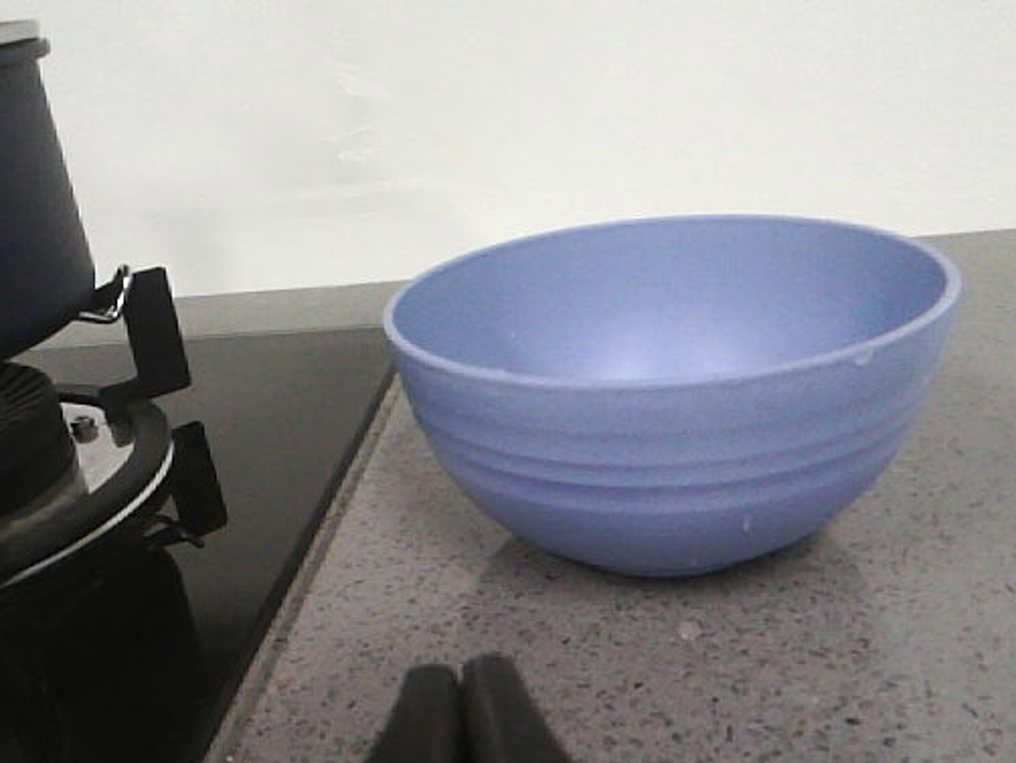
(1) Check whether the width of the light blue bowl near (662, 395) is under 0.07 m.
A. Yes
B. No
Solution: B
(2) Looking at this photo, what's the depth of the light blue bowl near (662, 395)?
A. 0.206 m
B. 0.117 m
Solution: A
